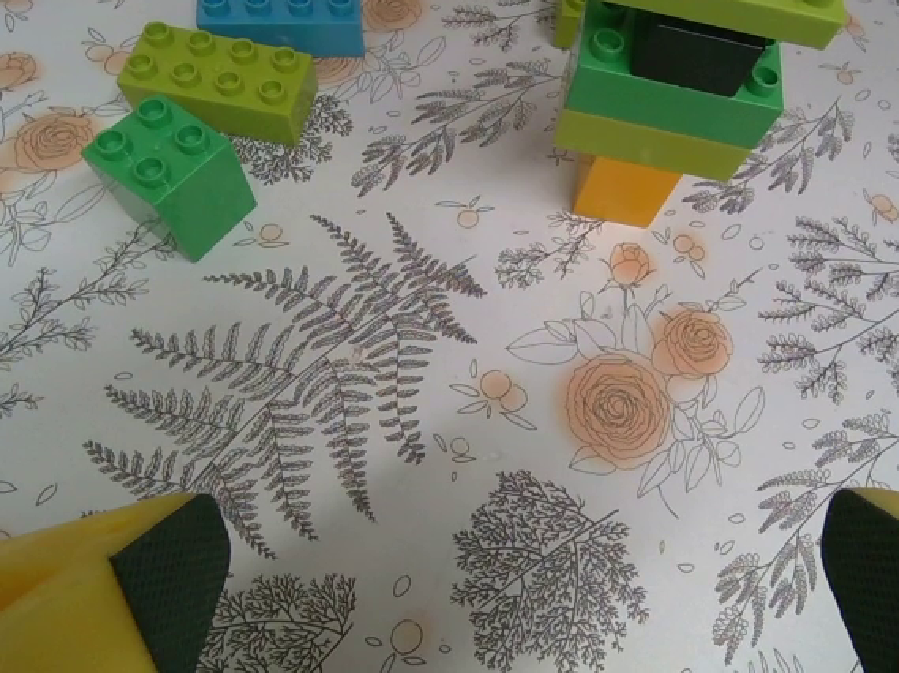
> If a horizontal line swept down the image from its top edge, which would it touch first, the blue brick at column 282, row 7 or the green brick at column 169, row 172?
the blue brick
> In a left-right flipped copy of this image, is the gripper to the right or left of the green brick at column 169, row 172?
left
> Which image direction, right or left, takes a centred tool away from the lime brick at column 221, row 79?
right
> If this photo were rotated 90 degrees clockwise, would the lime brick at column 221, row 79 end up nearer the top or bottom?
top
> If I nudge the green block at column 672, row 89 away from the green brick at column 169, row 172, which way does it travel in the photo, left or right?
right
> If you cut the photo vertically between the green block at column 672, row 89 and the blue brick at column 282, row 7, would the blue brick at column 282, row 7 be on the right-hand piece?
no
